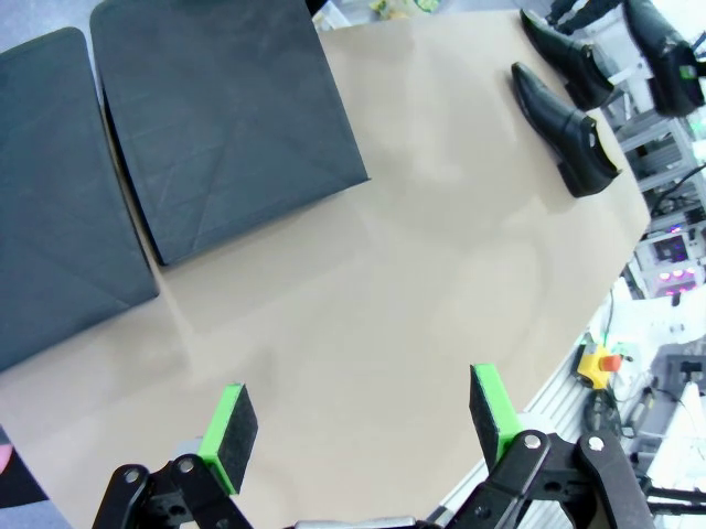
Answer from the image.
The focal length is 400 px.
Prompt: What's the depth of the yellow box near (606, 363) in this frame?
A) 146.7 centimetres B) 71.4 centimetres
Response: B

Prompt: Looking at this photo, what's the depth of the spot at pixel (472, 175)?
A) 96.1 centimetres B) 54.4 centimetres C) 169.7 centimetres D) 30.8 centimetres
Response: B

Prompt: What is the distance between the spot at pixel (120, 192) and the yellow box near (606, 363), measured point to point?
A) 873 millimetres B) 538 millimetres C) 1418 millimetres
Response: A

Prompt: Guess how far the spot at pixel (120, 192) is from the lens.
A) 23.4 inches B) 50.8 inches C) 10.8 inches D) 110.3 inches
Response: C

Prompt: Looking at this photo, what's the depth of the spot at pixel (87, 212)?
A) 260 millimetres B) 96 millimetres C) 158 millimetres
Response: A

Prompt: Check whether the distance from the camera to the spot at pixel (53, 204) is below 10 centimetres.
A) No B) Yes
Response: A

